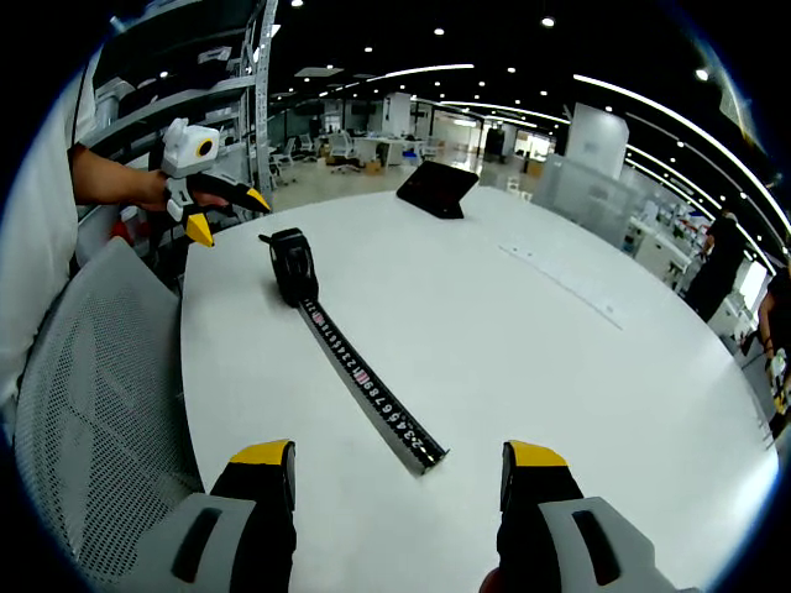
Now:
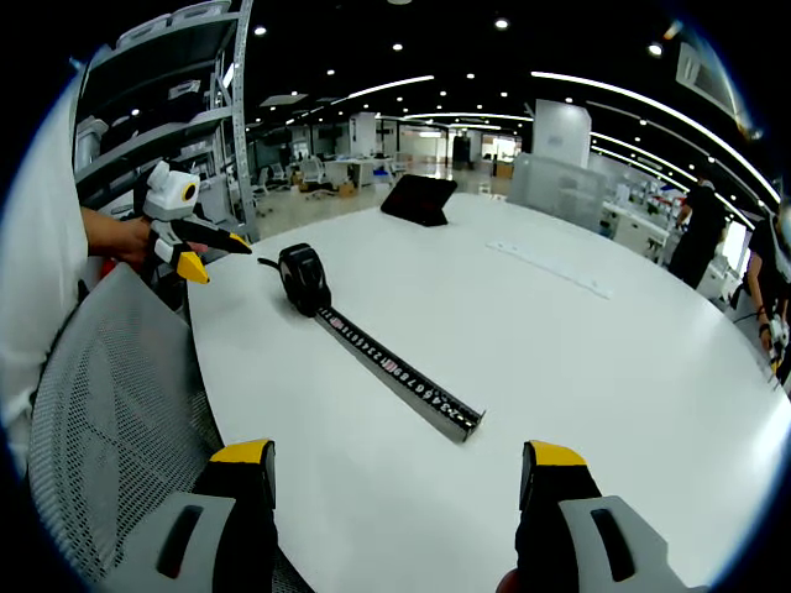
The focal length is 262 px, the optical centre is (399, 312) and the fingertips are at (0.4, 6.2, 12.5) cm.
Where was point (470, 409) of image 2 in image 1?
[435, 442]
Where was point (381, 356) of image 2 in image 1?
[354, 364]
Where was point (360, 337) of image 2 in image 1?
[338, 339]
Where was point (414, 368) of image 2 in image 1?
[385, 385]
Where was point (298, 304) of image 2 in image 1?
[283, 292]
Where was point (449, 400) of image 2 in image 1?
[415, 428]
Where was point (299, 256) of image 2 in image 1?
[288, 243]
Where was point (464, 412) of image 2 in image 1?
[428, 444]
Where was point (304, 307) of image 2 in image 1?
[288, 296]
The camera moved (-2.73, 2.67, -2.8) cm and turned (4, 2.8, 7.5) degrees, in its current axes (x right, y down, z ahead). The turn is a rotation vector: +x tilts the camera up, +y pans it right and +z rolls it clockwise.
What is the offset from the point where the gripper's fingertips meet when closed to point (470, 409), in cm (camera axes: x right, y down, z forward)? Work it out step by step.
In image 1: (435, 442)
Lens distortion: too large to triangulate
Depth ≈ 20.4 cm
Right of the camera ≈ 6.0 cm
Down from the camera ≈ 8.1 cm
Offset = (right, down, depth) − fingertips = (6.0, 8.1, 20.4) − (0.4, 6.2, 12.5) = (5.6, 1.9, 7.9) cm
Would the fingertips close on that exact spot? no
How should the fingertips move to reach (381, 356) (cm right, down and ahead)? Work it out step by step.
In image 1: (354, 364)
Lens distortion: small
Corrected for the turn = (354, 364) rotated by (-4, -2.8, -7.5) degrees = (348, 390)
Shift in y = 390 − 356 = 34 px
Pixels from centre = 390 − 312 = 78 px
Depth = (focal length × move down − pixels from centre × move ahead) ÷ shift = (262 × 2.67 − 78 × (-2.8)) ÷ 34 = (699.54 − (-218.4)) ÷ 34 = 917.94 ÷ 34 = 27.0 cm
Right of the camera = (x − centre x) × depth ÷ focal length = (381 − 399) × 27.0 ÷ 262 = -1.9 cm
Down from the camera = (y − centre y) × depth ÷ focal length = (356 − 312) × 27.0 ÷ 262 = 4.5 cm
Offset = (right, down, depth) − fingertips = (-1.9, 4.5, 27.0) − (0.4, 6.2, 12.5) = (-2.3, -1.7, 14.5) cm
Would the fingertips close on that exact spot? no
